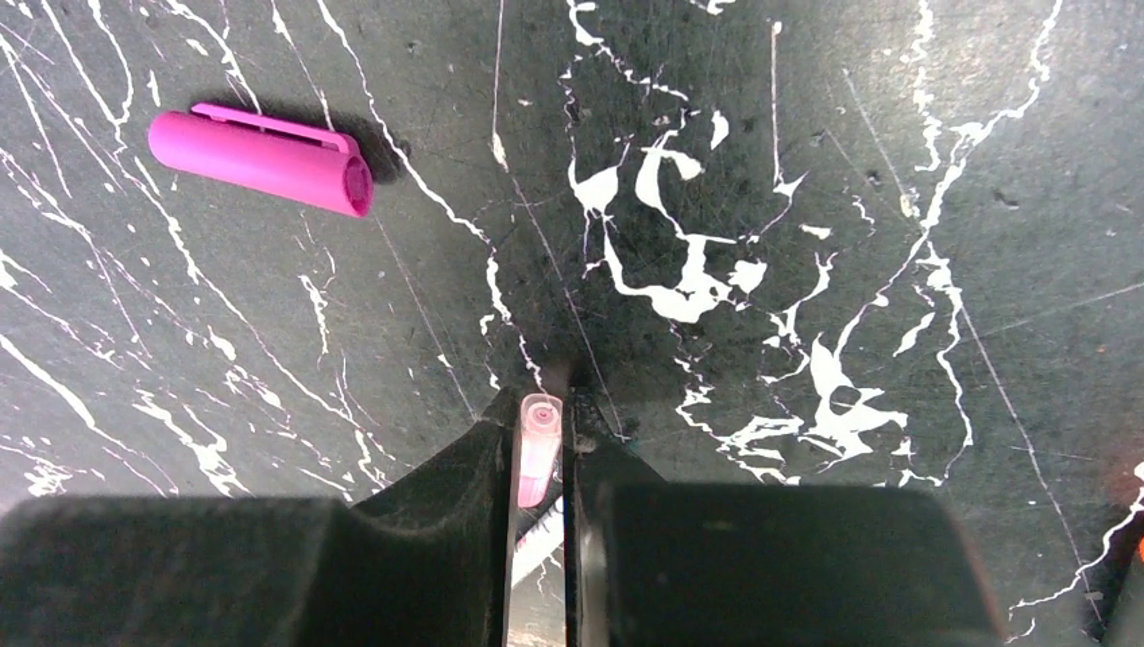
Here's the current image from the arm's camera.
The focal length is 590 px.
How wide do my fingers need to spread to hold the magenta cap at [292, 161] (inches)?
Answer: ~0.5 in
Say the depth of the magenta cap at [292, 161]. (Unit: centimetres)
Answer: ~10.8 cm
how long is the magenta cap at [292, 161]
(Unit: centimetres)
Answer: ~4.2 cm
